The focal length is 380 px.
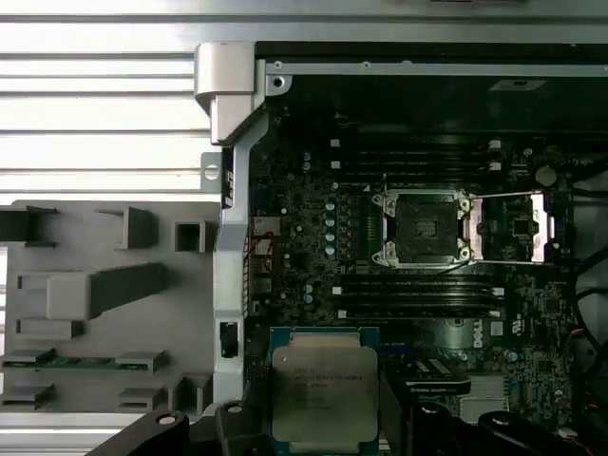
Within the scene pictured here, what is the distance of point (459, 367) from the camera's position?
357mm

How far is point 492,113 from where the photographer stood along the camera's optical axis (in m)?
0.30

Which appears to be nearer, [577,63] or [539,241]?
[577,63]

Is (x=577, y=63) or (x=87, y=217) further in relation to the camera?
(x=87, y=217)

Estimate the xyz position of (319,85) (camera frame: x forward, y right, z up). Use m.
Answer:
(0.233, 0.011, 0.090)

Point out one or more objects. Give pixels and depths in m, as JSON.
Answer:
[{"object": "case wall", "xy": [229, 275], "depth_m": 0.208}, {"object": "cpu", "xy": [325, 393], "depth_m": 0.150}, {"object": "motherboard", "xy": [313, 257], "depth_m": 0.359}]

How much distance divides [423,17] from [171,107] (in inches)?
10.89

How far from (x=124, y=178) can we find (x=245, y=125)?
220 mm

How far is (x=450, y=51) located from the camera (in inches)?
8.27

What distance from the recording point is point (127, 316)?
0.37 metres

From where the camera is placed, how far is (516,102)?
28.0 centimetres

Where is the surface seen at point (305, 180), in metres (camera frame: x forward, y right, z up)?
(0.360, 0.003, 0.050)

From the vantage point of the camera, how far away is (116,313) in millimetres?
373

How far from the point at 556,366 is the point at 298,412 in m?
0.32

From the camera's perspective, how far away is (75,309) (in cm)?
23.3

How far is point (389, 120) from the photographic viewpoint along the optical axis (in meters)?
0.33

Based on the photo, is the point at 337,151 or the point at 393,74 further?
the point at 337,151

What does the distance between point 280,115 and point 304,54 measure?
91 mm
